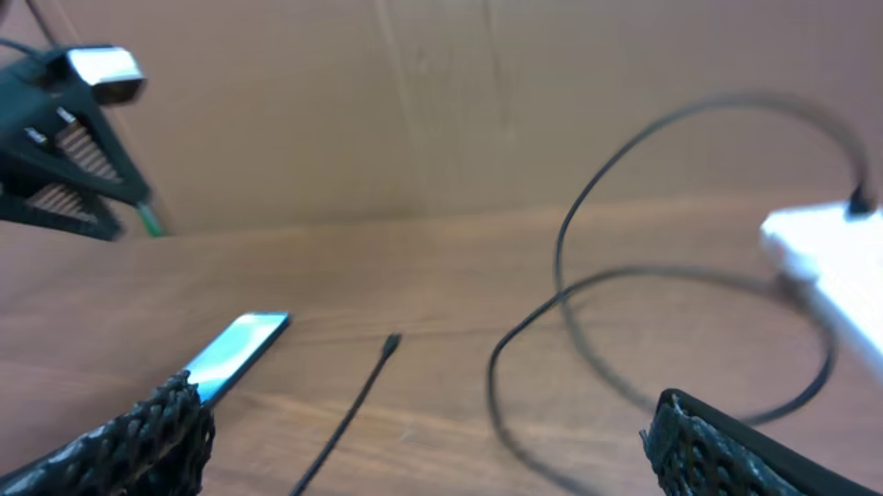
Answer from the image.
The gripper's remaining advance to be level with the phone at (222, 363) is 286 mm.
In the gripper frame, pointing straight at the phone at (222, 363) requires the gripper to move down.
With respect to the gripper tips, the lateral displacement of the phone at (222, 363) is 219 mm to the left.
